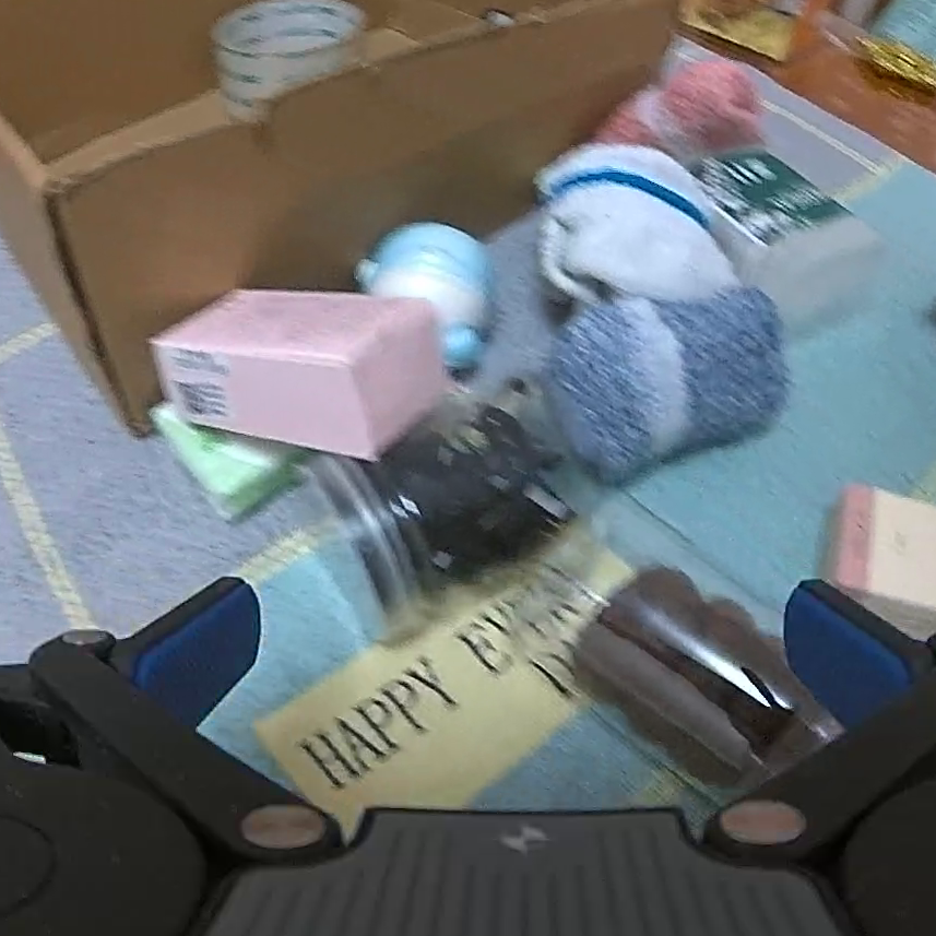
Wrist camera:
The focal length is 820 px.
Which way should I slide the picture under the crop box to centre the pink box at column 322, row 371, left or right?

Right

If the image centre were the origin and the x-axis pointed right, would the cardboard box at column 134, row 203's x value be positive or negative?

Negative

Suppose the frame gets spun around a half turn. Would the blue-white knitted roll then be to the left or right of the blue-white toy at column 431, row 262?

Left

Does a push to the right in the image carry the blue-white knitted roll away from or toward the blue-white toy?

Away from

